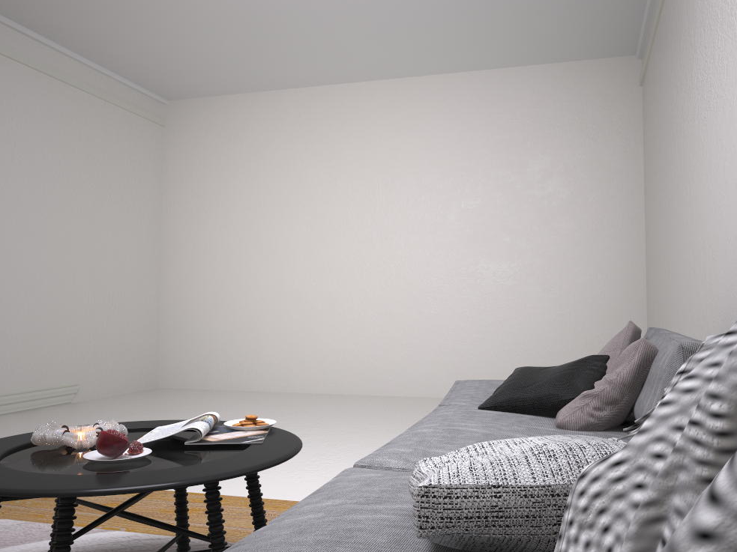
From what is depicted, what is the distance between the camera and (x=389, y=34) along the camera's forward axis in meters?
5.68

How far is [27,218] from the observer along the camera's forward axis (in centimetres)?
575

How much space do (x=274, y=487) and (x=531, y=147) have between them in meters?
4.33

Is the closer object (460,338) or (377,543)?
(377,543)

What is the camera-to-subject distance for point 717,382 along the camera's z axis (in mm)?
438

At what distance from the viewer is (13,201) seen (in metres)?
5.61

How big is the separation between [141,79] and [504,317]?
173 inches

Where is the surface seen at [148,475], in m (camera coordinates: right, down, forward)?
(-0.51, 0.46, 1.56)

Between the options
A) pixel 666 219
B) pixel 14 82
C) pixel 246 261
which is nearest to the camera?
pixel 666 219

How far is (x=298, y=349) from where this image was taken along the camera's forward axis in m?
6.94

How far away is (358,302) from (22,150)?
3.28 meters

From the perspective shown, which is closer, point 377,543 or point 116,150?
point 377,543

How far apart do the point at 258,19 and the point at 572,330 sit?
152 inches

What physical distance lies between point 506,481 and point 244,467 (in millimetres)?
906

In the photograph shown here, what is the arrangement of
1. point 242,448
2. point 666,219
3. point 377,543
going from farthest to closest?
point 666,219
point 242,448
point 377,543

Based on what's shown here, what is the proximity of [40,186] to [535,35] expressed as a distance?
4476mm

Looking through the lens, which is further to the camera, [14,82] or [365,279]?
[365,279]

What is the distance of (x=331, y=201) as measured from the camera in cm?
691

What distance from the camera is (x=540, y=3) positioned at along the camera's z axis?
5066mm

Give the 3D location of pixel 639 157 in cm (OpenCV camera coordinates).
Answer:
(249, -109, 599)

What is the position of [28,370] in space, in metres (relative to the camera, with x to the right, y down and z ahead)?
(-2.86, 0.80, 5.73)

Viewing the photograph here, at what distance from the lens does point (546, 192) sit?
6.23 metres

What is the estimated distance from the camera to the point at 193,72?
6675 mm
